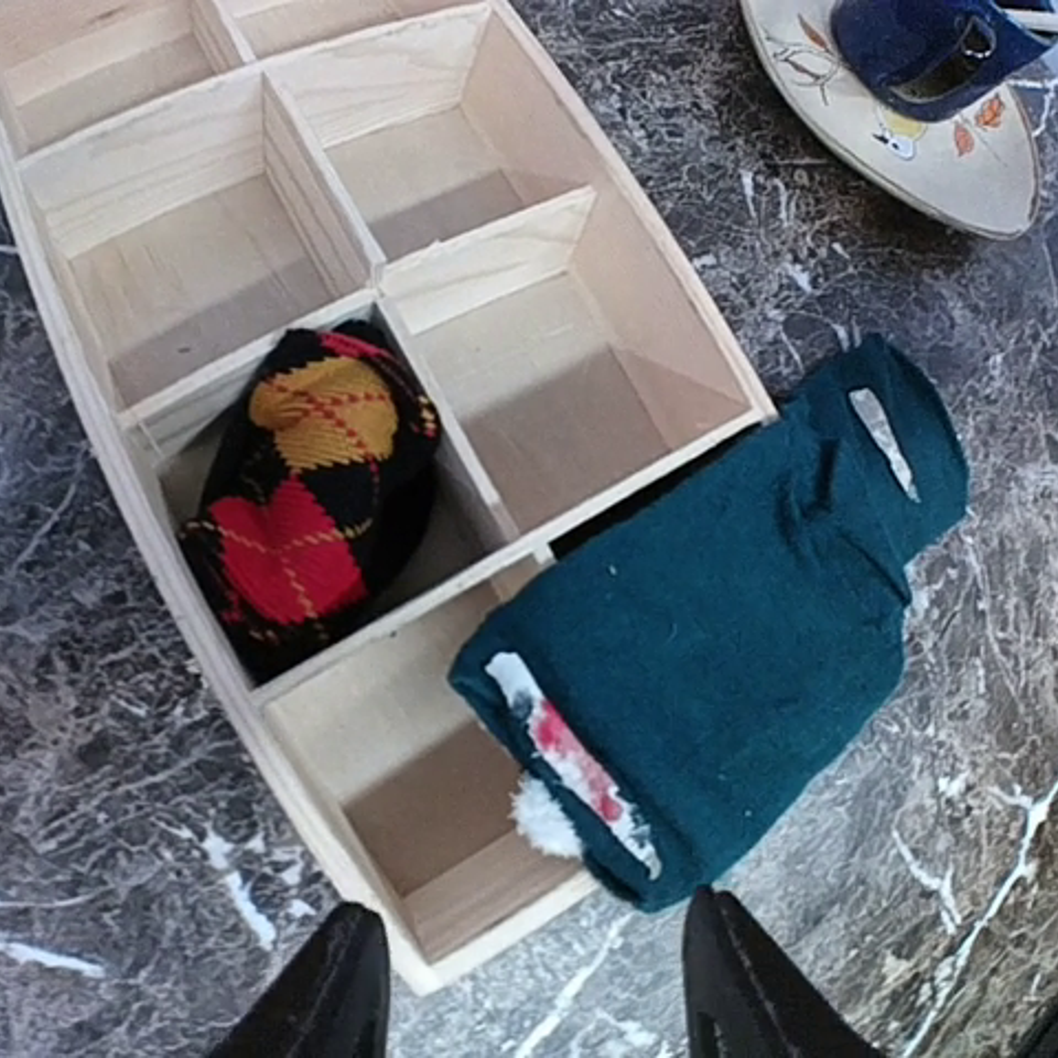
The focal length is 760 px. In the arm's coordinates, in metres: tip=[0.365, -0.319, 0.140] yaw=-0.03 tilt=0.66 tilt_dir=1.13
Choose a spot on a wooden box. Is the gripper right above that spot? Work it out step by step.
Wooden box: at (225, 175)
Going straight down, the gripper lands at: (404, 788)
Gap right in the image ≈ -0.065 m
Gap up in the image ≈ 0.187 m
Image right, in the arm's axes = (cos(yaw), sin(yaw)) = (cos(-0.03), sin(-0.03)) = (1.000, -0.030)
Image up, in the arm's axes = (-sin(yaw), cos(yaw)) = (0.030, 1.000)
Move = gap right × image right + gap up × image up = -0.065 × (1.000, -0.030) + 0.187 × (0.030, 1.000) = (-0.059, 0.189) m
Goal = tip + move = (0.365, -0.319) + (-0.059, 0.189) = (0.306, -0.130) m
Length of the move = √((-0.059)² + 0.189²) = 0.198 m
Lined up (within 0.02 m)? 0.198 ≥ 0.02, so no
